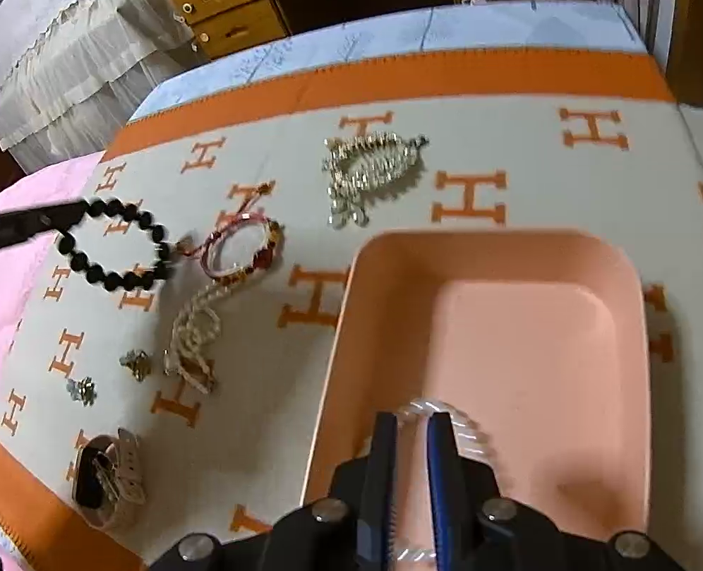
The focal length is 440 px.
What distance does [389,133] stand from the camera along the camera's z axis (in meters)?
0.31

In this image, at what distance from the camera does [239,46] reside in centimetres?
120.3

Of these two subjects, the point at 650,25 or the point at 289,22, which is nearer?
the point at 650,25

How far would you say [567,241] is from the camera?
6.81 inches

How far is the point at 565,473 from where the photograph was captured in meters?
0.16

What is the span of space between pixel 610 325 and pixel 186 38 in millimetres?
1529

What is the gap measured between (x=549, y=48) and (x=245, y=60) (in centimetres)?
37.7

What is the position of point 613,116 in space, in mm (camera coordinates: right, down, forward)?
(182, -125, 250)

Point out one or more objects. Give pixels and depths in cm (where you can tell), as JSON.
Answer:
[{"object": "watch", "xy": [108, 479], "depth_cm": 23.6}, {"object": "pink tray", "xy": [501, 256], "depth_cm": 19.6}, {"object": "clear bead bracelet", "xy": [464, 427]}, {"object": "pearl necklace", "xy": [193, 334]}, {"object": "blanket", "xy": [514, 157], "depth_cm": 25.9}, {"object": "red bangle", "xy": [243, 246]}]

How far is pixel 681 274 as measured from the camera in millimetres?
180

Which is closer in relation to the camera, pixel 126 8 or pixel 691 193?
pixel 691 193

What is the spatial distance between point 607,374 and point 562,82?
23.8 centimetres

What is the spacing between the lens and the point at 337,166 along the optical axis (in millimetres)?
310

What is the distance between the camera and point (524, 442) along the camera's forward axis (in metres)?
0.17

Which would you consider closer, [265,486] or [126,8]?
[265,486]

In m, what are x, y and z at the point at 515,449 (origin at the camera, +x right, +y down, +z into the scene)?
(0.071, 0.072, 0.171)

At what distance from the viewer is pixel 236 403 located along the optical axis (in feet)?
0.79

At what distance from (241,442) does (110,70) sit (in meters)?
1.55
